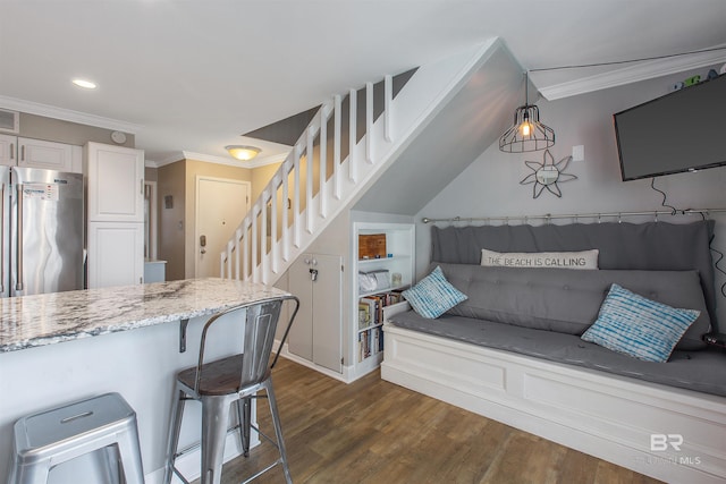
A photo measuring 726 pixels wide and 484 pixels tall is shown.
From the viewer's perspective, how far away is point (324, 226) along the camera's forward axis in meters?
2.91

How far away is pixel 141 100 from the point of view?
9.47 feet

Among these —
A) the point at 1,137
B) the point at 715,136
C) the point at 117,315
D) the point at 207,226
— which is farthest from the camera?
the point at 207,226

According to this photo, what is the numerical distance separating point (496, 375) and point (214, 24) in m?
2.76

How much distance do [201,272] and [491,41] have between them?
4.59 m

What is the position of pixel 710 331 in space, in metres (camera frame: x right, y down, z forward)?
(2.08, 0.54, 2.01)

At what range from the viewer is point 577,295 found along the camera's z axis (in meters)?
2.39

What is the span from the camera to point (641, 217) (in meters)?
2.42

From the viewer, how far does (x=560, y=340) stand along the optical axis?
7.21ft

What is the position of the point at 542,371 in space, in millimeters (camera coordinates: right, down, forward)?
(1116, 803, 2088)

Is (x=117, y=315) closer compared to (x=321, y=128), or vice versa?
(x=117, y=315)

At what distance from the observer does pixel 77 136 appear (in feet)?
10.8

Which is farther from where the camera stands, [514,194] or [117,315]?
[514,194]

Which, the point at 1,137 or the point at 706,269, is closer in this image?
the point at 706,269

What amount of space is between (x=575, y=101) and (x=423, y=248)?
1805 mm

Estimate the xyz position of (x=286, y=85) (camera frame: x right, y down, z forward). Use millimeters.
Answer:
(-599, -1225, 2633)

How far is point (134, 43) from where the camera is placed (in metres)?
2.02

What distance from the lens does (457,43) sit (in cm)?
207

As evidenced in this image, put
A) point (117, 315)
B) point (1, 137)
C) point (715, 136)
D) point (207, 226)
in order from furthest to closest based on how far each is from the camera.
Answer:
point (207, 226) > point (1, 137) > point (715, 136) > point (117, 315)

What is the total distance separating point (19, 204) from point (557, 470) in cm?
412

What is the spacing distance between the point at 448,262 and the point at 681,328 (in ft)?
5.56

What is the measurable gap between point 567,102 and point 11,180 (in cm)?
445

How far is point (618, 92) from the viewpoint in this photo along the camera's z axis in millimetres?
2492
